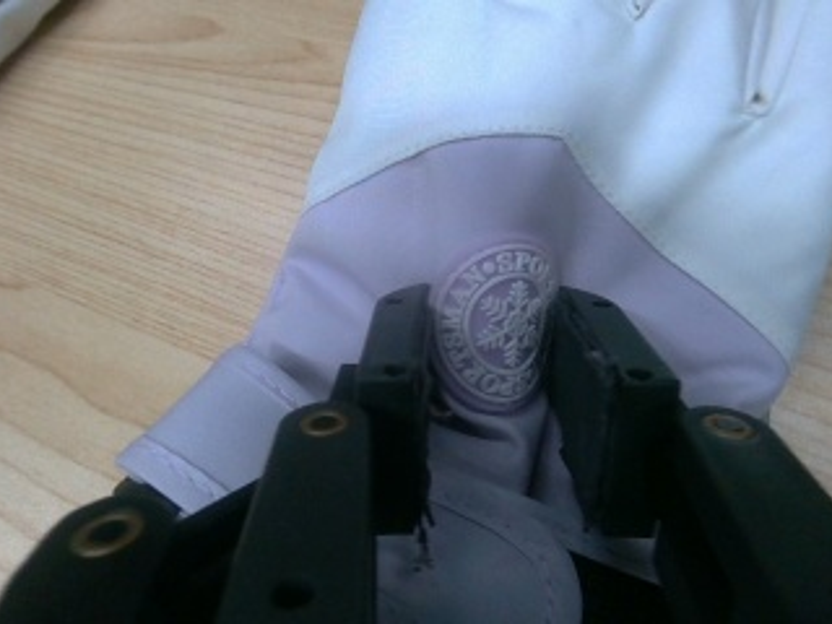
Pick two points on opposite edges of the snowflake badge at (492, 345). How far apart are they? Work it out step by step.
Physical size ≈ 2.7 cm
Edge pixels: (492, 248), (492, 412)
Size in pixels = 412 - 248 = 164 px
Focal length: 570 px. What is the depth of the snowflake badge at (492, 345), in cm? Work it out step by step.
Depth = focal length · physical size / size in pixels = 570 · 2.7 / 164 = 9.4 cm
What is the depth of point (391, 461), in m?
0.07
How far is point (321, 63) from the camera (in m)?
0.17
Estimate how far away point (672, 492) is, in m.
0.07
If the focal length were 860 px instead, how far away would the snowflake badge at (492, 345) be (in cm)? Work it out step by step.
Depth = focal length · physical size / size in pixels = 860 · 2.7 / 164 = 14.2 cm
